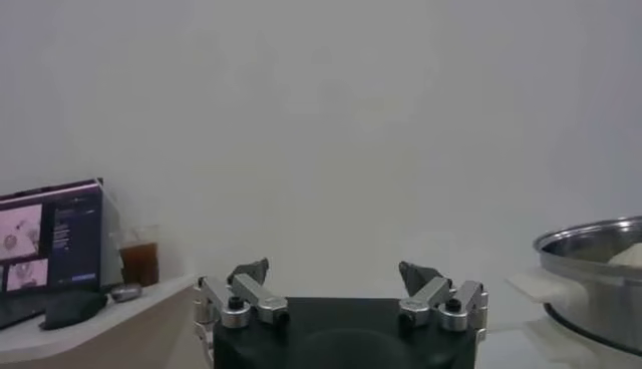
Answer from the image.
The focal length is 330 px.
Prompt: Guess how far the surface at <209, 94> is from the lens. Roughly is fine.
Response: 29 inches

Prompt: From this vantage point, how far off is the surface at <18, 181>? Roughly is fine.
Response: 31 inches

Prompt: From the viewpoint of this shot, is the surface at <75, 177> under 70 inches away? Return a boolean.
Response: True

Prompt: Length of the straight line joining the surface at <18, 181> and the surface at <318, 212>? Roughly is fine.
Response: 29 inches

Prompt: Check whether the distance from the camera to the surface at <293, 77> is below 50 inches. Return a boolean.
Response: True

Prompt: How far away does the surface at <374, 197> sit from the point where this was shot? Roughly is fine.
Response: 27 inches

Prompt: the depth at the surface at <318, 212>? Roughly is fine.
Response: 28 inches

